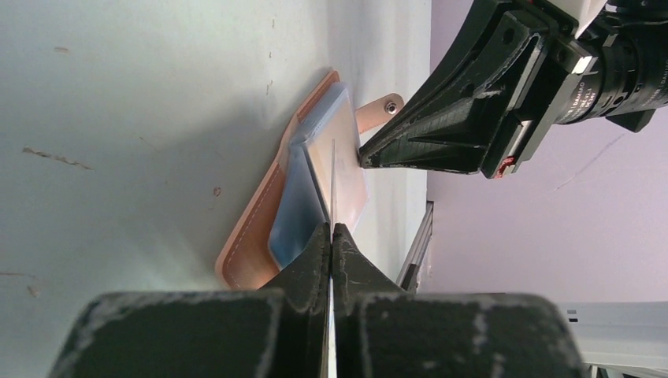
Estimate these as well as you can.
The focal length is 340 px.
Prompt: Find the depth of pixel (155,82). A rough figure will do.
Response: 0.11 m

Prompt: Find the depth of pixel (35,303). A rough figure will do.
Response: 0.08 m

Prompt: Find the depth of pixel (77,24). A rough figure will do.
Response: 0.09 m

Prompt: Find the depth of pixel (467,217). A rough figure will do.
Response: 0.71 m

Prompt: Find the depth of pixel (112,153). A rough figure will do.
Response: 0.10 m

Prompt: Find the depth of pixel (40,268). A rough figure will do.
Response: 0.08 m

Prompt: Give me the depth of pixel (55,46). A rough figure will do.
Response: 0.08 m

